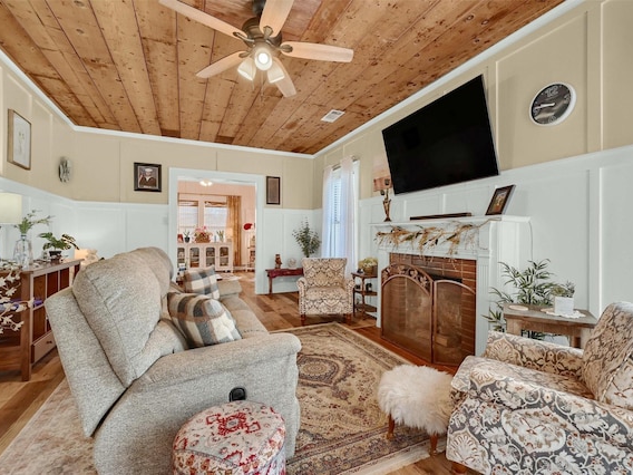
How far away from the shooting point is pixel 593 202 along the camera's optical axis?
78.3 inches

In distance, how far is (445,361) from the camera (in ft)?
9.09

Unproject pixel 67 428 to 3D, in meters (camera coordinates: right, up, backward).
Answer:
(-1.49, -1.15, -1.92)

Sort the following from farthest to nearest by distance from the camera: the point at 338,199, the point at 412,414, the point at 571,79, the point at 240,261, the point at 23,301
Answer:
the point at 240,261 → the point at 338,199 → the point at 23,301 → the point at 571,79 → the point at 412,414

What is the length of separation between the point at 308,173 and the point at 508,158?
432cm

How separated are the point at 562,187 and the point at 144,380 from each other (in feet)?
9.21

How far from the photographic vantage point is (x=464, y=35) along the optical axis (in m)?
2.45

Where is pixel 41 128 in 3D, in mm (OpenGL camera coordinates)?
(-3204, 1271, -3738)

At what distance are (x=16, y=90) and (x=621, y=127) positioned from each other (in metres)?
5.08

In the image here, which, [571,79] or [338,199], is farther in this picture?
[338,199]

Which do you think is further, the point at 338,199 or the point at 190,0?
the point at 338,199

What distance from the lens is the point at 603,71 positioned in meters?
1.93

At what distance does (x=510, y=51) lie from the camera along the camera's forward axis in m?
2.49

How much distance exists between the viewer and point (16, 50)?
2.84 metres

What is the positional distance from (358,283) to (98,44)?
405cm

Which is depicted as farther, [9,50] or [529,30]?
[9,50]

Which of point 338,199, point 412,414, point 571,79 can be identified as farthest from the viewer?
point 338,199

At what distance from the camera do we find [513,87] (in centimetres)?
249

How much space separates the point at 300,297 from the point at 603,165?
3203mm

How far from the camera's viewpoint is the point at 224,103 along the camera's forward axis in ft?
12.7

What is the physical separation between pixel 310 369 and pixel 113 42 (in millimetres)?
3242

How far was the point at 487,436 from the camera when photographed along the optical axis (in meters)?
1.32

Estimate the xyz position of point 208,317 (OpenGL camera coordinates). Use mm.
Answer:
(-525, -391, -1538)
